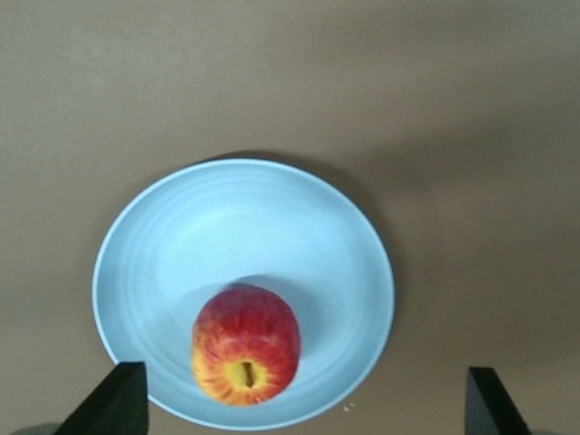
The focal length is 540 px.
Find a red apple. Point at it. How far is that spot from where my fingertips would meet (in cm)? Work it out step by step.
Where the fingertips would meet: at (307, 398), depth ≈ 16.4 cm
Red apple: at (246, 345), depth ≈ 32.2 cm
Forward = object depth - fingertip depth = 32.2 - 16.4 = 15.8 cm
Right of the fingertips ≈ -4.7 cm
Down from the fingertips ≈ 2.8 cm
Total distance = sqrt(forward^2 + right^2 + down^2) = sqrt(15.8^2 + (-4.7)^2 + 2.8^2) = 16.7 cm
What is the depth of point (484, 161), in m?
0.367
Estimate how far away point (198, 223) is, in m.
0.361
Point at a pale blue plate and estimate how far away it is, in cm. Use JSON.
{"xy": [170, 257], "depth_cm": 36.8}
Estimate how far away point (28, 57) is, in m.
0.334
